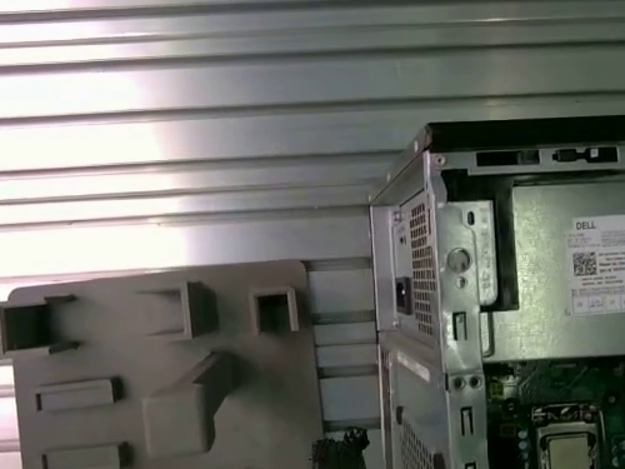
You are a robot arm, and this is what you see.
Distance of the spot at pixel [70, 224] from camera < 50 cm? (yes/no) yes
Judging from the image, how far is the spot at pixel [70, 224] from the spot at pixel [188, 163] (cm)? 9.8 cm
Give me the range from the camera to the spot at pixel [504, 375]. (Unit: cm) 35.2 cm
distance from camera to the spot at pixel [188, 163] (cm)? 37.1 cm
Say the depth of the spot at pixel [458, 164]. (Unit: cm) 20.8 cm
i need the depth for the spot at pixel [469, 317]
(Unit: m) 0.199 m
